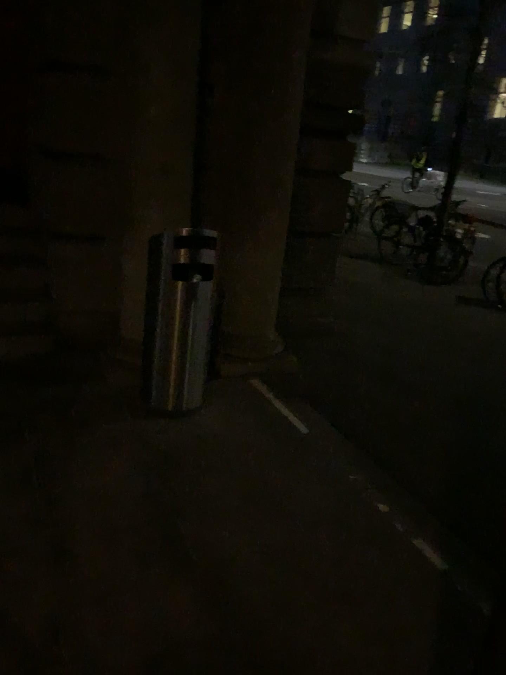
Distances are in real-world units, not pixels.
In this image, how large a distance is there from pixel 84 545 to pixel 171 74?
233 cm

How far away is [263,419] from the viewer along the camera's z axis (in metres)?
3.21

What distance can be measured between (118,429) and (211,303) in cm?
95

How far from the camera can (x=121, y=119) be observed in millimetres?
3357

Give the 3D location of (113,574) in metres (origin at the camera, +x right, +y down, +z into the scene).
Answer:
(-0.49, 0.86, 1.96)

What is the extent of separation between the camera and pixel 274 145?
3320 mm

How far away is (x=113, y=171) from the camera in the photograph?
3.63 metres

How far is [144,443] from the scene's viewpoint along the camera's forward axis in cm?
281

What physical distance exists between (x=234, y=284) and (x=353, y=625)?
2.25 m

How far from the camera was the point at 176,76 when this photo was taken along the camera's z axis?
2.96m

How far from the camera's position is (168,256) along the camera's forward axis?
278 centimetres

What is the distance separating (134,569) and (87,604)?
206 mm

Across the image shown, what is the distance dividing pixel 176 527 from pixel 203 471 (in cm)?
42

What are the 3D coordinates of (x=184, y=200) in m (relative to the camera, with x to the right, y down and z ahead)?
(-0.39, -0.75, 3.24)

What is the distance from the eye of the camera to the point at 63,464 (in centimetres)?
255

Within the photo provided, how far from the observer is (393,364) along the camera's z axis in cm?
468

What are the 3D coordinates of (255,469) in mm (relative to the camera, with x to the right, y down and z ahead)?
(17, 673, 2697)

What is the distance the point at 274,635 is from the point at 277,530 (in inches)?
20.3
